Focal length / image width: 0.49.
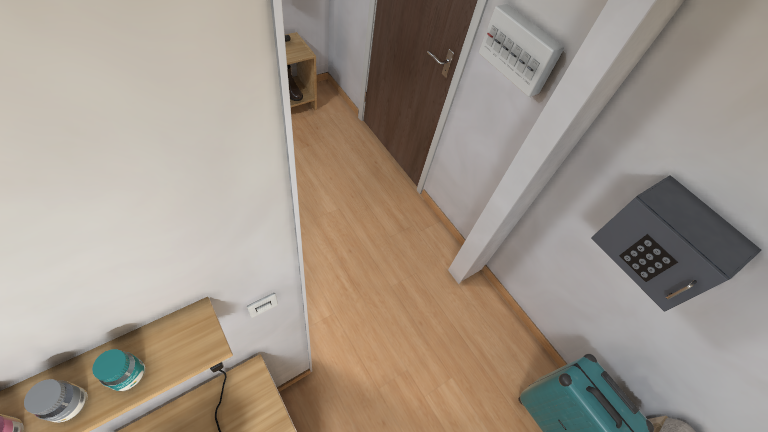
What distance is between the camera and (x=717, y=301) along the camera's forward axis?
1.38 meters

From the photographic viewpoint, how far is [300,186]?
108.06 inches

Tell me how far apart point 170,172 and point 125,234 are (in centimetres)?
14.4

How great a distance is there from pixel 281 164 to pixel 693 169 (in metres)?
1.34

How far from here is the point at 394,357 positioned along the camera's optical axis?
2163 millimetres

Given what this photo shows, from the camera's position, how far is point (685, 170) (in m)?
1.31

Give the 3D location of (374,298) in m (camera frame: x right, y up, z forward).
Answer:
(-0.057, -0.499, 2.344)

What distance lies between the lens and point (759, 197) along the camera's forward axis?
1.16 meters

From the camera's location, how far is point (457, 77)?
80.34 inches

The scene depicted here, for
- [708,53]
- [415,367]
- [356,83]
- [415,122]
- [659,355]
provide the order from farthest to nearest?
[356,83], [415,122], [415,367], [659,355], [708,53]

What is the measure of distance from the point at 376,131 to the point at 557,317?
6.079 feet

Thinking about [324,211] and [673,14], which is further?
[324,211]

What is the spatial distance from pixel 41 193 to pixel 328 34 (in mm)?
2984

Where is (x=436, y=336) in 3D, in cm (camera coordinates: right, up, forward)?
(30.6, -70.3, 226.2)

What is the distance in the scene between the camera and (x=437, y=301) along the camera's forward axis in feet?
7.83

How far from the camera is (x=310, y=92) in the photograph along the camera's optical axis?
10.258 feet

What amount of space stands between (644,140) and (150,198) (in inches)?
60.04

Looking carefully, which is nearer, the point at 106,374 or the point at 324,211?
the point at 106,374

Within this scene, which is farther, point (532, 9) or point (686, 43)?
point (532, 9)

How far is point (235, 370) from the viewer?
1.34 m

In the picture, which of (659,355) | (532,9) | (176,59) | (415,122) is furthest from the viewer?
(415,122)

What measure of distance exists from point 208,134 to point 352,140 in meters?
2.54

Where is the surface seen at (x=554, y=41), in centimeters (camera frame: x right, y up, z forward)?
(66.2, 67.7, 150.5)
